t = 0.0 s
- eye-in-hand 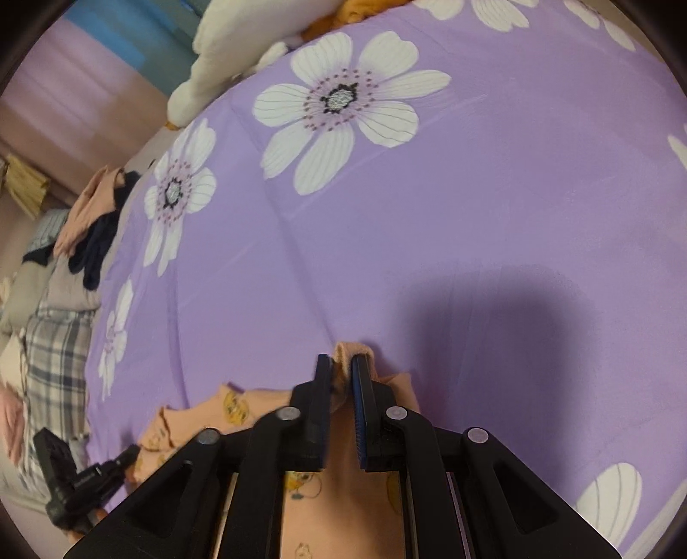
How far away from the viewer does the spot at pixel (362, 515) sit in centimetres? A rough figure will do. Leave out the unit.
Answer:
9
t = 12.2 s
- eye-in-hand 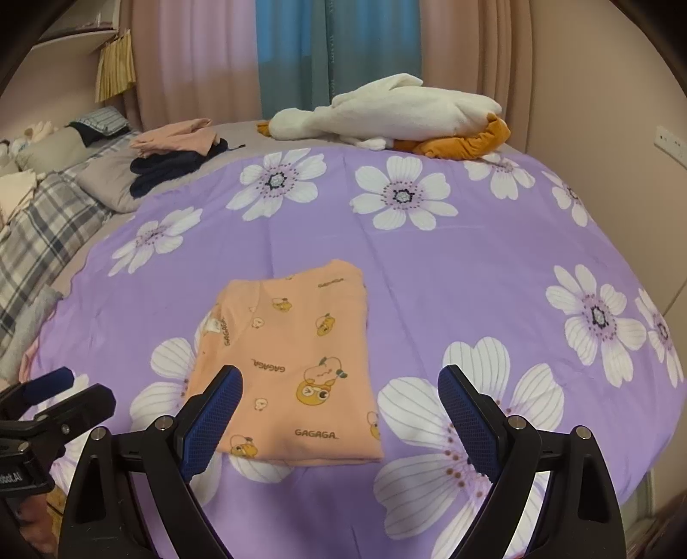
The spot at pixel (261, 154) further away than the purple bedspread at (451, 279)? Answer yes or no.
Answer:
Yes.
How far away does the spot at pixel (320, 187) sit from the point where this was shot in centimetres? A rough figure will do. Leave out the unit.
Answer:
55
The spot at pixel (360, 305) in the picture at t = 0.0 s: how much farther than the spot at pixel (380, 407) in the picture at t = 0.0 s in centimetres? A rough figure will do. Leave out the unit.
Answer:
6
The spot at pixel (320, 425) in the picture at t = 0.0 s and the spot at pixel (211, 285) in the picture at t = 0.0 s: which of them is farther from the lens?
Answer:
spot at pixel (211, 285) in the picture at t = 0.0 s
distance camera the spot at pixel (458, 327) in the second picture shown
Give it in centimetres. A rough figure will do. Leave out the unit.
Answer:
30
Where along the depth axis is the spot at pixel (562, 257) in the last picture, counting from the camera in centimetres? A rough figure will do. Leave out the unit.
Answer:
40
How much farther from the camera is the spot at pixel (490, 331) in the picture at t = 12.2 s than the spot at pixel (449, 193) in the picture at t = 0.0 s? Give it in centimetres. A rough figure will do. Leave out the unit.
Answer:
15
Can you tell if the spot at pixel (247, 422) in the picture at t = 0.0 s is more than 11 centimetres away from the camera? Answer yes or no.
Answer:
Yes.
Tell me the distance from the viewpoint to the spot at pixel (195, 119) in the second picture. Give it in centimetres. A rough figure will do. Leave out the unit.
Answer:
60
